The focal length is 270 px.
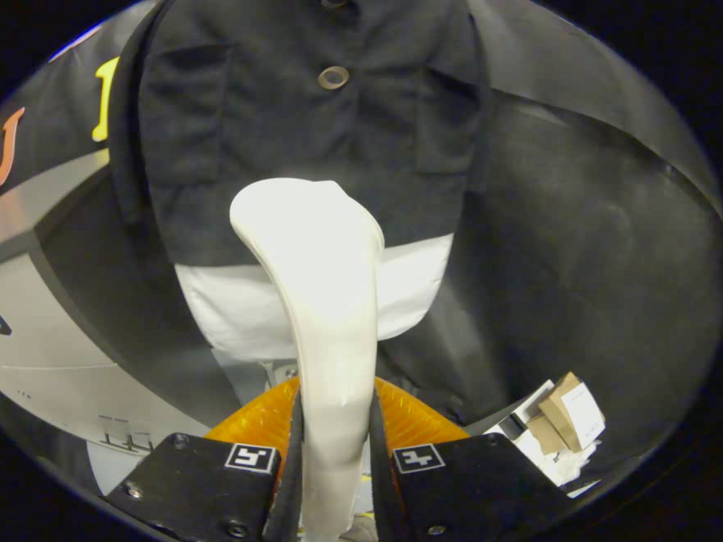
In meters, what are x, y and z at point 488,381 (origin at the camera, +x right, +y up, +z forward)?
(0.381, -0.368, 0.653)

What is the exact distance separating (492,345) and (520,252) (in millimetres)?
300

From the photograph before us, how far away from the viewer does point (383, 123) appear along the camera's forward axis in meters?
0.212

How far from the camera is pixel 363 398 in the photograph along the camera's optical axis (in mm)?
106

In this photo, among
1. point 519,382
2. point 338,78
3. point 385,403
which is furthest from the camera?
point 519,382

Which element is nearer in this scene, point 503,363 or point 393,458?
point 393,458

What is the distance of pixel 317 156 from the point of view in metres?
0.212

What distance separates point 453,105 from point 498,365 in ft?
2.302

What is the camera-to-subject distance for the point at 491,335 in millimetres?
627

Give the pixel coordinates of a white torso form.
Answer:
[236,310]

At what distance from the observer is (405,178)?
0.254 m

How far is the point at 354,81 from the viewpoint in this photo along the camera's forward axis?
173 millimetres

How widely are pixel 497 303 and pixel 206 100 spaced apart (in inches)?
27.23

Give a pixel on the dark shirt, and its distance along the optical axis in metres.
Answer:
[311,113], 0.185 metres

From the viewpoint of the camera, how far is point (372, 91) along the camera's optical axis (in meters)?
0.186

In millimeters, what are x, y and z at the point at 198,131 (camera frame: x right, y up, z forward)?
(-132, 135, 158)

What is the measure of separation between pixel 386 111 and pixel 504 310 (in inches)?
22.57

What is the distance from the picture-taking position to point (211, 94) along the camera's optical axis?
140 millimetres

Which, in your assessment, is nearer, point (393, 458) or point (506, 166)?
point (393, 458)
